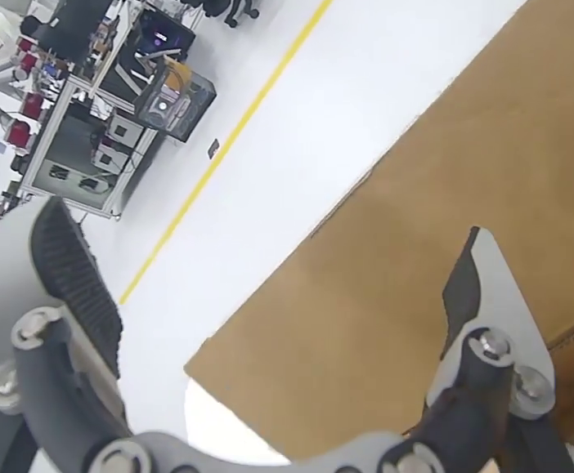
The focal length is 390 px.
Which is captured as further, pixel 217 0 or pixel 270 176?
pixel 217 0

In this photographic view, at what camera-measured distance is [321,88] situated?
70.57 inches

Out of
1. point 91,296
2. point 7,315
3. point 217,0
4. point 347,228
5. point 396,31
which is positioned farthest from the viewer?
point 217,0

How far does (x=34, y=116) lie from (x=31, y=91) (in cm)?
25.6

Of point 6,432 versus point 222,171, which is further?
point 222,171

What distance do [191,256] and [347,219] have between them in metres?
2.122

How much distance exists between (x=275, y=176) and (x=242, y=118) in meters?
0.656

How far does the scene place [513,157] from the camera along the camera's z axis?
0.166 m

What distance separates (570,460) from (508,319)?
0.097 ft

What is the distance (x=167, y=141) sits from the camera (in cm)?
320.9

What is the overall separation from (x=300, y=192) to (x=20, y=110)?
3.261 m

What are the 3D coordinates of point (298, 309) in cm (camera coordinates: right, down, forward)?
(0.7, 4.0, 22.0)

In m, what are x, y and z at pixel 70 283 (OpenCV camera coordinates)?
(-0.056, 0.012, 0.099)

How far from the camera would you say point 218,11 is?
9.097 ft

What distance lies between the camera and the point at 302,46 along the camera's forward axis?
2.056m

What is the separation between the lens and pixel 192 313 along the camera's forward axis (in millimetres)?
2027

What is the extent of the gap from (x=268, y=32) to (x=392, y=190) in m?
2.586

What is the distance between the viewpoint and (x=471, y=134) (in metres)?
0.167

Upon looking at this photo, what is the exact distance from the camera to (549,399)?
0.084 metres

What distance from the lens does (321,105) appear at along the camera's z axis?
174.8cm

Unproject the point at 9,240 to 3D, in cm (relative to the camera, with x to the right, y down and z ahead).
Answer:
(-6.7, 0.1, 9.0)

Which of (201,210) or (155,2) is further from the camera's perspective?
(155,2)

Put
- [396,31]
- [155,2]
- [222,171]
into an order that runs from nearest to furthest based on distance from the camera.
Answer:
[396,31] < [222,171] < [155,2]
